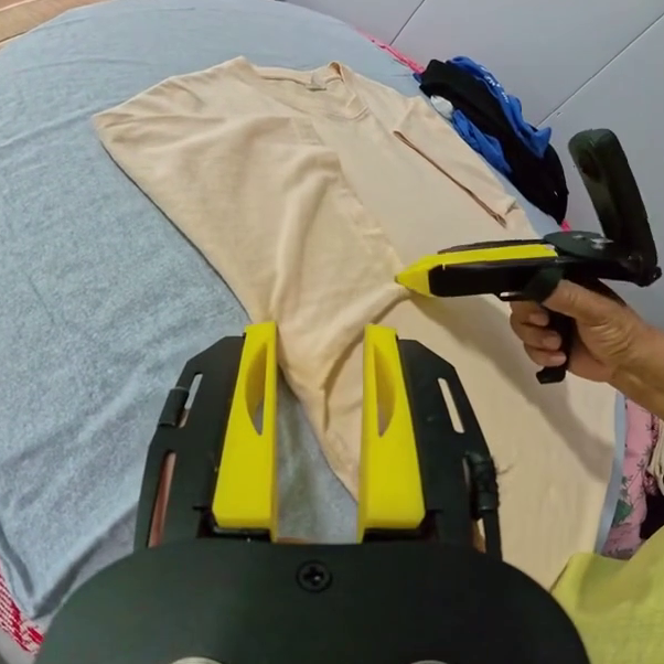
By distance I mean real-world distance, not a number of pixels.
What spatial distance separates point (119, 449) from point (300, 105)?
17.14 inches

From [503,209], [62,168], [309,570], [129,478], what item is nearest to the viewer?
[309,570]

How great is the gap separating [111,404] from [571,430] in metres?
0.555

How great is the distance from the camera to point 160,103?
241mm

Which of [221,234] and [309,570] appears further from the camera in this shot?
[221,234]

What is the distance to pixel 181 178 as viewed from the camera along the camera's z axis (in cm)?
21.8

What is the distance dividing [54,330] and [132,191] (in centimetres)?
12.8

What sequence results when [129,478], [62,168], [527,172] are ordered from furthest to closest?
[527,172] > [62,168] > [129,478]

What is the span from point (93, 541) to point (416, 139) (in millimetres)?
633

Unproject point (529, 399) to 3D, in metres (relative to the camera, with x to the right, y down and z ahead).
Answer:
(0.248, 0.083, 0.338)

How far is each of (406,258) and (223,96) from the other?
0.288 metres

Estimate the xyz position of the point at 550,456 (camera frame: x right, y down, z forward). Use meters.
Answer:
(0.286, 0.158, 0.327)

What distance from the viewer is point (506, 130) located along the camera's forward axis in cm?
61.4

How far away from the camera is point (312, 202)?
0.275m

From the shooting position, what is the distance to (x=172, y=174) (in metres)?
0.216

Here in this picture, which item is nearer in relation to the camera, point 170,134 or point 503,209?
point 170,134

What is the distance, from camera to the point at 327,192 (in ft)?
0.968

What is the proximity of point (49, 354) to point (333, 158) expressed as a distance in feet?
1.059

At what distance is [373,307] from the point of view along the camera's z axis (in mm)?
250

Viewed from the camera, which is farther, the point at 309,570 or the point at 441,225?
the point at 441,225

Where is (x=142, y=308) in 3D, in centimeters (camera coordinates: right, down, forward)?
(-12.3, -1.6, 17.9)

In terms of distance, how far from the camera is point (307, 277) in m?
0.234

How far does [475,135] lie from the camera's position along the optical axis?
2.063 feet
